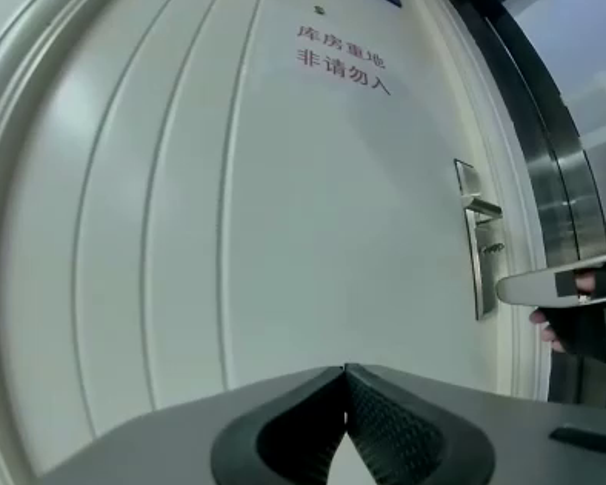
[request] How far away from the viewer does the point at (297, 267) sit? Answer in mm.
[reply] ~270 mm
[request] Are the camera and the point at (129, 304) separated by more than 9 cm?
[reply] yes
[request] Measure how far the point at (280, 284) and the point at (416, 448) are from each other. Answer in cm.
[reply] ~21.7 cm
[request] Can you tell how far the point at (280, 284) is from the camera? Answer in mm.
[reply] ~260 mm
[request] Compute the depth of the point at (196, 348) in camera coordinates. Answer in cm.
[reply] ~22.1 cm
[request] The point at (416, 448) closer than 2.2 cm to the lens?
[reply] no
